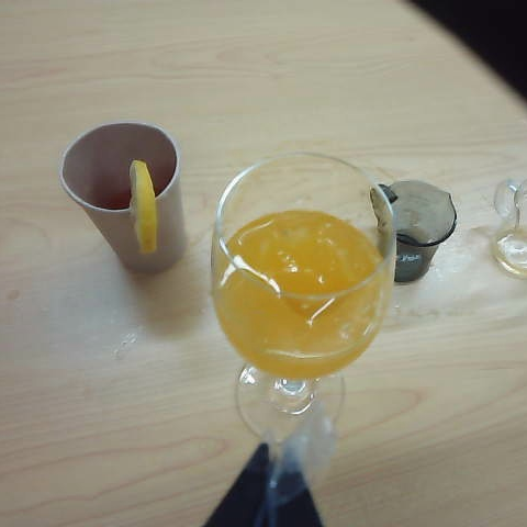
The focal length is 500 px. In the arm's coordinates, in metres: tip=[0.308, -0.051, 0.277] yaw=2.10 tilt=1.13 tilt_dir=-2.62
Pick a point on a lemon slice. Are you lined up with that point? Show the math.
Lemon slice: at (143, 202)
Where the gripper would land if lowered straight down: below the image
Gap right in the image ≈ -0.088 m
Gap up in the image ≈ 0.160 m
Image right, in the arm's axes = (cos(yaw), sin(yaw)) = (cos(2.10), sin(2.10)) = (-0.505, 0.863)
Image up, in the arm's axes = (-sin(yaw), cos(yaw)) = (-0.863, -0.505)
Move = gap right × image right + gap up × image up = -0.088 × (-0.505, 0.863) + 0.160 × (-0.863, -0.505) = (-0.094, -0.157) m
New position = tip + move = (0.308, -0.051) + (-0.094, -0.157) = (0.214, -0.208) m
Distance to move = √((-0.094)² + (-0.157)²) = 0.183 m
Lined up (within 0.02 m)? 0.183 ≥ 0.02, so no
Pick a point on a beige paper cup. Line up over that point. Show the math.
Beige paper cup: at (94, 175)
Where the gripper would land if lowered straight down: below the image
Gap right in the image ≈ -0.147 m
Gap up in the image ≈ 0.225 m
Image right, in the arm's axes = (cos(yaw), sin(yaw)) = (cos(2.10), sin(2.10)) = (-0.505, 0.863)
Image up, in the arm's axes = (-sin(yaw), cos(yaw)) = (-0.863, -0.505)
Move = gap right × image right + gap up × image up = -0.147 × (-0.505, 0.863) + 0.225 × (-0.863, -0.505) = (-0.120, -0.240) m
New position = tip + move = (0.308, -0.051) + (-0.120, -0.240) = (0.188, -0.291) m
Distance to move = √((-0.120)² + (-0.240)²) = 0.268 m
Lined up to begin with (within 0.02 m)? 0.268 ≥ 0.02, so no
